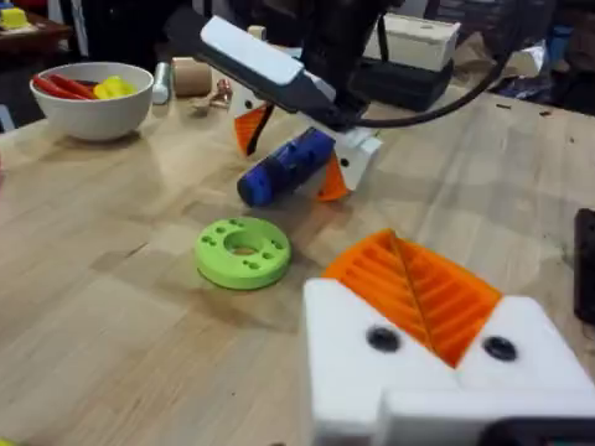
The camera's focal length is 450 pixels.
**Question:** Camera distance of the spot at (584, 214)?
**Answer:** 21.0 in

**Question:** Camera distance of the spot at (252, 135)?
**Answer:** 20.9 in

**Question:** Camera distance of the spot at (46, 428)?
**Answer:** 11.1 in

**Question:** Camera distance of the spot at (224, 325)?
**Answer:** 14.4 in

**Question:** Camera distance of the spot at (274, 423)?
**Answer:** 11.9 in

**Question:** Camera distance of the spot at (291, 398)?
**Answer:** 12.5 in

